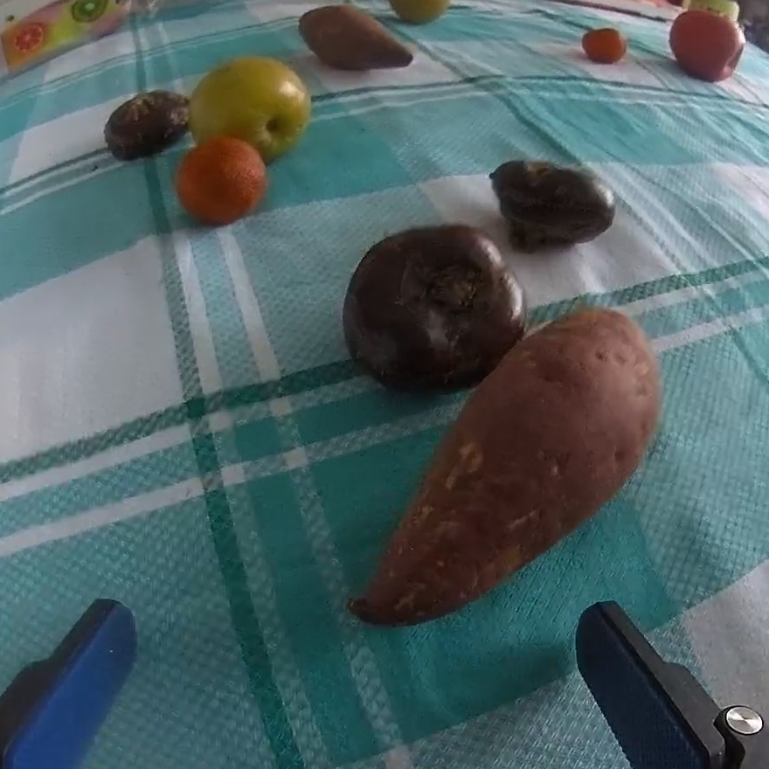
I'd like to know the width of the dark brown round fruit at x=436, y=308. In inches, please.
Close to 1.8 in.

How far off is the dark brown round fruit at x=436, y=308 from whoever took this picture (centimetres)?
Estimated at 12.7 cm.

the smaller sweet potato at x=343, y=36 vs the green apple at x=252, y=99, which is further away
The smaller sweet potato is further.

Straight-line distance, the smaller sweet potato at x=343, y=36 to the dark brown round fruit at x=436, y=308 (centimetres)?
roughly 21.9 cm

